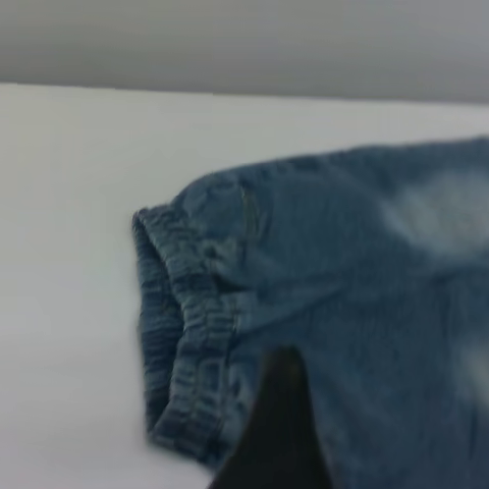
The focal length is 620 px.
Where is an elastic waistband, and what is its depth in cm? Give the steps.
Pixel: (186, 320)
Endpoints: (141, 337), (232, 331)
Span in the image = √((232 − 141)² + (337 − 331)²) = 91 px
Real span ≈ 7.2 cm
Depth = focal length × real span ÷ span in the image = 620 × 7.2 ÷ 91 = 49.1 cm
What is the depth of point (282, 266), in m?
0.548
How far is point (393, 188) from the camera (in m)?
0.635
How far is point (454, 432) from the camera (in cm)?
47.9
